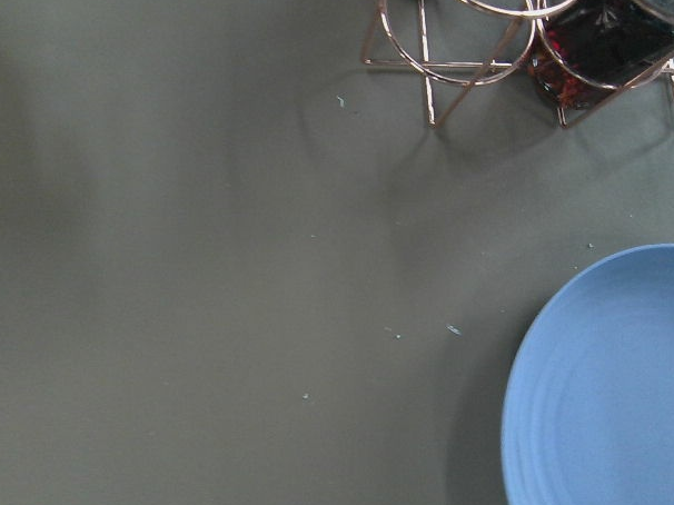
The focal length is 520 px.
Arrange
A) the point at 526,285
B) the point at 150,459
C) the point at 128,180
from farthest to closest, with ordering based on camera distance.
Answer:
the point at 526,285 > the point at 128,180 > the point at 150,459

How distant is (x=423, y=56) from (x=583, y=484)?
278 mm

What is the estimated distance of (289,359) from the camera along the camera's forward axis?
289 mm

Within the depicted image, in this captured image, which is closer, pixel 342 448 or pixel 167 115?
pixel 342 448

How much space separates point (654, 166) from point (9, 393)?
41.1 centimetres

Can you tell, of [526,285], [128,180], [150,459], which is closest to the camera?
[150,459]

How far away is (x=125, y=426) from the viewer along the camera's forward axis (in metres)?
0.27

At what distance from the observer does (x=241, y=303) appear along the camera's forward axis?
0.956 feet

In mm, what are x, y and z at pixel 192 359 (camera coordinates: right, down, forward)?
(-79, 59, 282)

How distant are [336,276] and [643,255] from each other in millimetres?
183

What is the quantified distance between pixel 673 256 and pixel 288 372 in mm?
239

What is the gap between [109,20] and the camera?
1.021 feet

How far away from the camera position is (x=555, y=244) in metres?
0.33

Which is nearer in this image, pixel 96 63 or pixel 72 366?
pixel 72 366

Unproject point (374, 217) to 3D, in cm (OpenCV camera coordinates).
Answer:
(2.2, -2.1, 31.1)

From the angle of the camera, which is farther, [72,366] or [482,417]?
[482,417]

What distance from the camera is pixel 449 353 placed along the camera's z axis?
0.994 feet

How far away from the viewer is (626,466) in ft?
1.00

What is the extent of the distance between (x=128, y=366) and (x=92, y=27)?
0.20m

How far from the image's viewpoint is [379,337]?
11.75 inches

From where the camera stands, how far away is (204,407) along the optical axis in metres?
0.28

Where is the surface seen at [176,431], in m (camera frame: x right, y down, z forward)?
(-0.085, 0.095, 0.275)

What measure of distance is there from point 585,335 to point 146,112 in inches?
11.60
